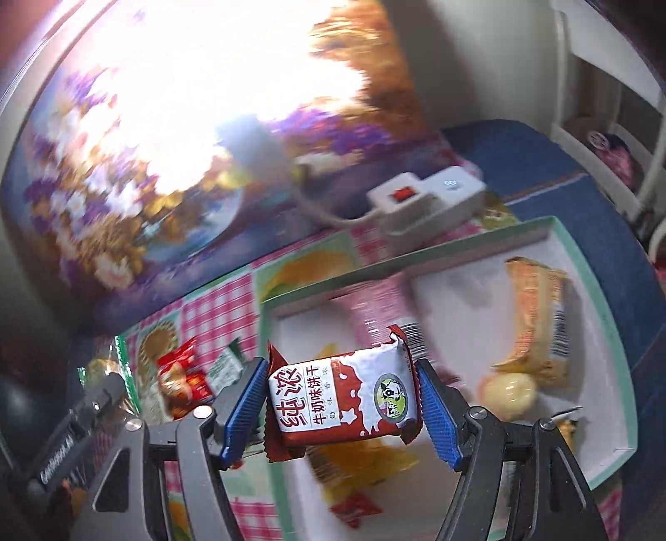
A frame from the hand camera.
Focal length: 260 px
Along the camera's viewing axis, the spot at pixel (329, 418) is 9 cm out.
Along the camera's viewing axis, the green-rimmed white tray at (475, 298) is 19 cm out.
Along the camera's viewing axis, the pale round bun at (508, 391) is 13 cm out.
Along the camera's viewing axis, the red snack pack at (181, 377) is 22 cm out.
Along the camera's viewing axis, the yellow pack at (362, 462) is 13 cm out.
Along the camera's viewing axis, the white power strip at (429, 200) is 20 cm out.
